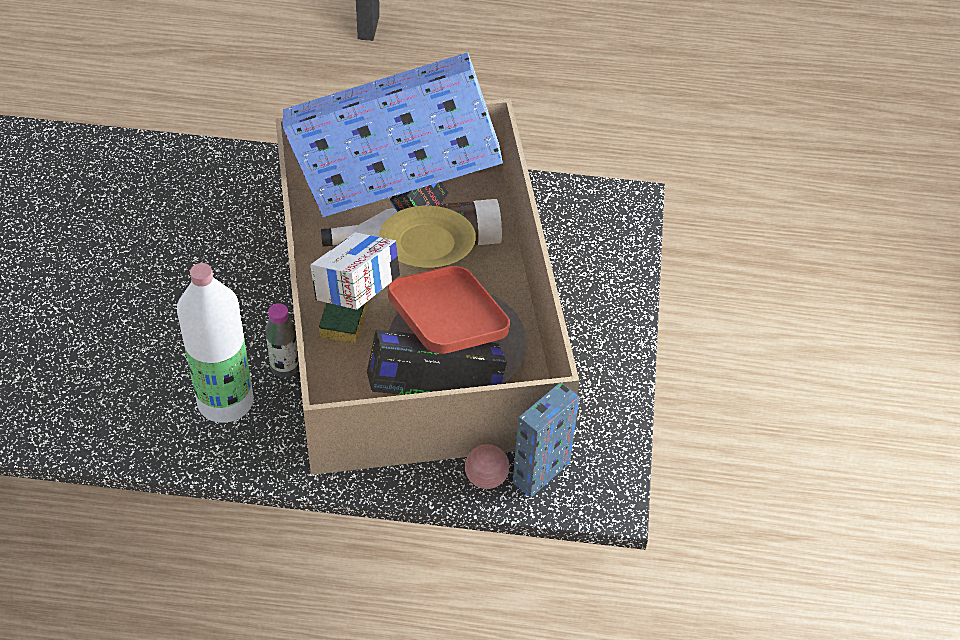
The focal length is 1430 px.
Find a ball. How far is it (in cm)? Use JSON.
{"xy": [487, 466], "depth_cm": 211.3}
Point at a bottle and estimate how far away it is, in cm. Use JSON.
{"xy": [215, 347], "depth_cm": 207.3}
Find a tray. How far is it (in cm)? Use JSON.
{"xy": [448, 309], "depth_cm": 223.2}
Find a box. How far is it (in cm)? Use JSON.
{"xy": [545, 439], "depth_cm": 205.3}
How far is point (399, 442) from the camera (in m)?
2.135
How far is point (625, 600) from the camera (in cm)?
280.3
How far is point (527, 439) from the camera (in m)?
2.049
